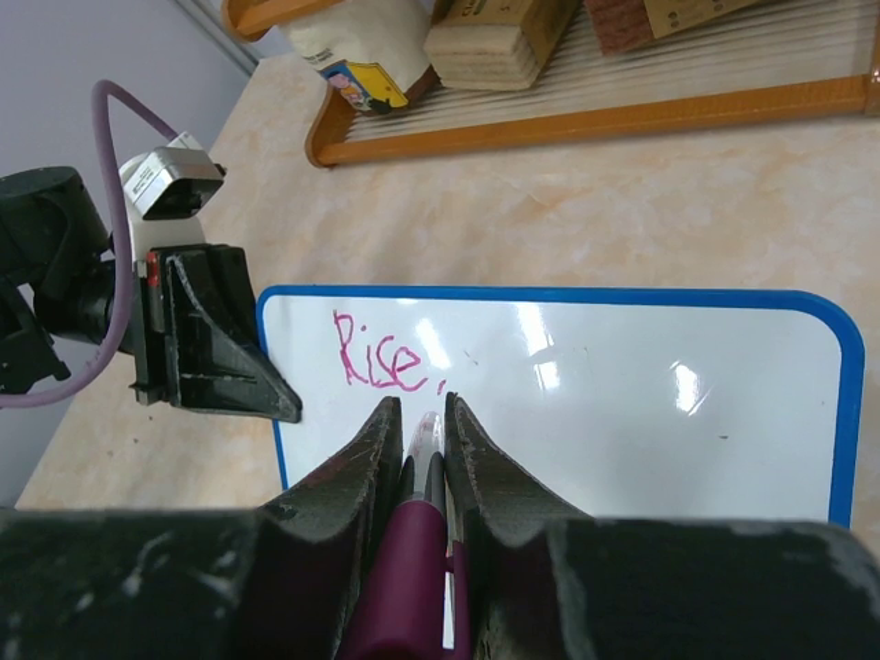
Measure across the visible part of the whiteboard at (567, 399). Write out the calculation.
Actual size ≈ 27.1 cm
Edge pixels: (294, 390), (858, 409)
Size in the image = sqrt((858 - 294)^2 + (409 - 390)^2) = 564 px
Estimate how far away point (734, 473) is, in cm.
19.5
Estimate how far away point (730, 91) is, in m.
0.38
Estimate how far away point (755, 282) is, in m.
0.32
